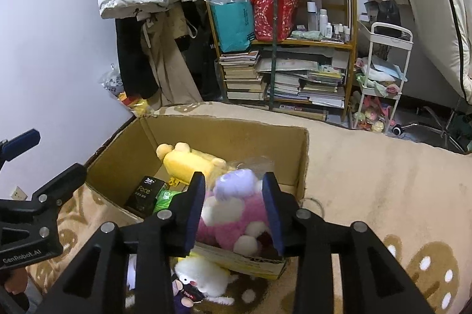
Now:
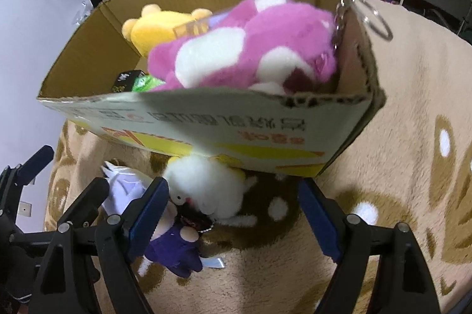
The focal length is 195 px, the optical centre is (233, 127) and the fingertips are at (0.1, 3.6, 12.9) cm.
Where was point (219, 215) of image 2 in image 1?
[209, 294]
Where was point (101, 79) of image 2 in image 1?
[131, 177]
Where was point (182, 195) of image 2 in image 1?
[188, 279]
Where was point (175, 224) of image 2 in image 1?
[178, 294]
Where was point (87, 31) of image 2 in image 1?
[127, 138]
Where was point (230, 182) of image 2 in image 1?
[220, 276]
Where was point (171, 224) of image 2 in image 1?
[175, 293]
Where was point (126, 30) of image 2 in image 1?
[160, 151]
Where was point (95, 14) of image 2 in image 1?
[135, 124]
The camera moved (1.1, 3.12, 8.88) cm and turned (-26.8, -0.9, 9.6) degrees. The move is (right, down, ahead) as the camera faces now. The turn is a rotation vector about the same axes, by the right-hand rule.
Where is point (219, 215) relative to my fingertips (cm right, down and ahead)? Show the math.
In image 1: (209, 294)
Lens distortion: too large to triangulate
Estimated depth ≈ 12.7 cm
Right of the camera ≈ -1.0 cm
Down from the camera ≈ 6.2 cm
Offset = (right, down, depth) − fingertips = (-1.0, 6.2, 12.7) − (0.1, 3.6, 12.9) = (-1.1, 2.6, -0.2) cm
Is that point where the fingertips would close? no
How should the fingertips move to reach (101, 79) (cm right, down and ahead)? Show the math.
In image 1: (131, 177)
Lens distortion: too large to triangulate
Estimated depth ≈ 19.5 cm
Right of the camera ≈ -16.3 cm
Down from the camera ≈ -6.0 cm
Offset = (right, down, depth) − fingertips = (-16.3, -6.0, 19.5) − (0.1, 3.6, 12.9) = (-16.4, -9.6, 6.6) cm
Is that point where the fingertips would close? no
